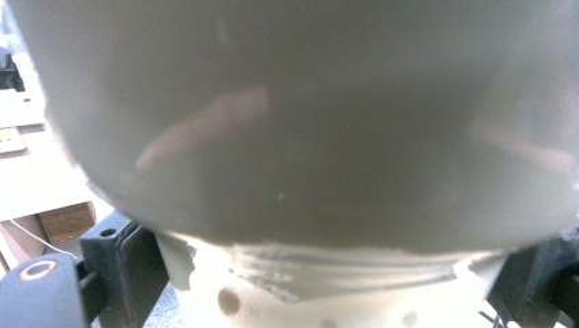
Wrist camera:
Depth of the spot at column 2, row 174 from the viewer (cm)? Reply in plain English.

105.1 cm from the camera.

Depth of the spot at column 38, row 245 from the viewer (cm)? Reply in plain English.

134.7 cm from the camera.

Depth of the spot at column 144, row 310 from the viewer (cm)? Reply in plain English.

7.7 cm from the camera.

